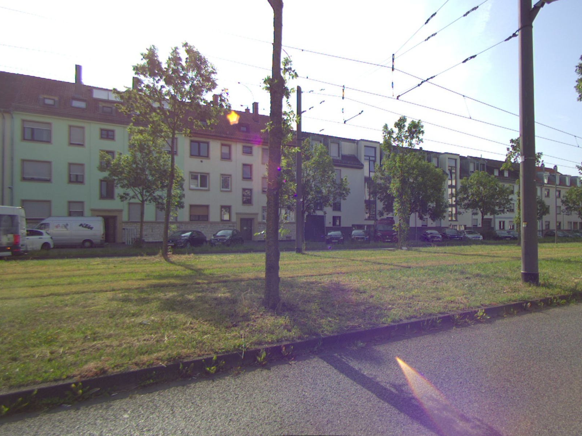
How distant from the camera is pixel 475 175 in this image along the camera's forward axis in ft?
139

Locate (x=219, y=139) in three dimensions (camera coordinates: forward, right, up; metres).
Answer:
(37.68, -7.37, 7.82)

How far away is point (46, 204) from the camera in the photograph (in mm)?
31142

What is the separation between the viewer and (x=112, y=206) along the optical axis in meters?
33.0

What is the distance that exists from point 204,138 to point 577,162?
37.1m

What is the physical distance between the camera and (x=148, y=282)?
7885 millimetres

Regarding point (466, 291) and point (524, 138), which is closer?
point (466, 291)

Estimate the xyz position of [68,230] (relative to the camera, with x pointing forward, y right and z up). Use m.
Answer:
(28.99, -17.21, -0.92)

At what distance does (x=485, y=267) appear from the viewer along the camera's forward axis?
9998 mm

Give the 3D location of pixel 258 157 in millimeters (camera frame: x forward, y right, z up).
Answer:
(39550, -3475, 6374)

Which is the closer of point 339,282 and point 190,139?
point 339,282

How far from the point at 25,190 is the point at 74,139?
550 centimetres

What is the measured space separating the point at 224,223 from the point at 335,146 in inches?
677

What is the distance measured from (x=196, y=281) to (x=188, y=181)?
2976cm

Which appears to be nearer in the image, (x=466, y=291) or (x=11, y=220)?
(x=466, y=291)

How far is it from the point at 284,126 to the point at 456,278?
214 inches

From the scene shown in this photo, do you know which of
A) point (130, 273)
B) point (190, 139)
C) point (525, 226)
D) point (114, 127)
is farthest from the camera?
point (190, 139)

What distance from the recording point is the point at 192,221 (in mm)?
36290

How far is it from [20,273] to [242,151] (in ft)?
98.6

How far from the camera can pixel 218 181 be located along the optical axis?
37483 millimetres

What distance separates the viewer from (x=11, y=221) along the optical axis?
1717 cm

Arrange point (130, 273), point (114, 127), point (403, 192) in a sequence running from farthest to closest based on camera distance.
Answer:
point (114, 127) → point (403, 192) → point (130, 273)

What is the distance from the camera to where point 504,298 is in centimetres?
614
